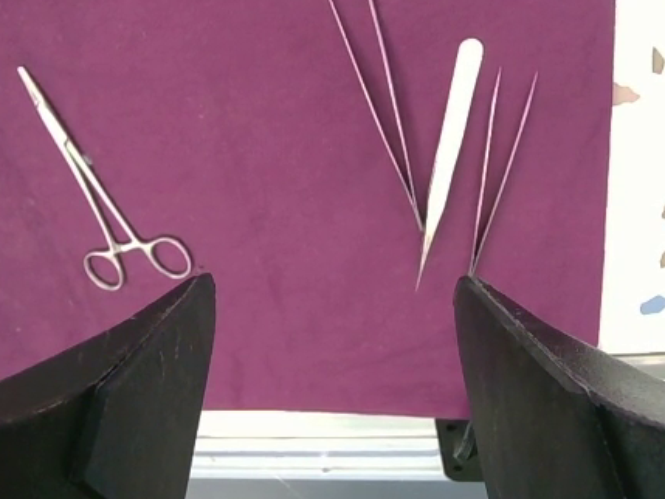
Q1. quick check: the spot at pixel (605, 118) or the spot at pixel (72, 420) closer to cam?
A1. The spot at pixel (72, 420)

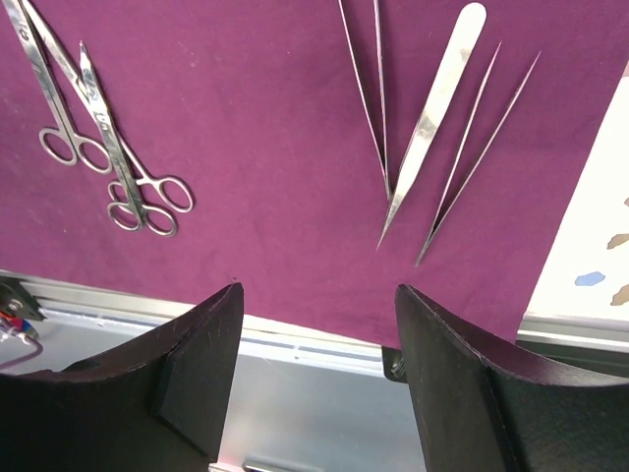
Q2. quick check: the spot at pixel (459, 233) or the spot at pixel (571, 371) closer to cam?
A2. The spot at pixel (571, 371)

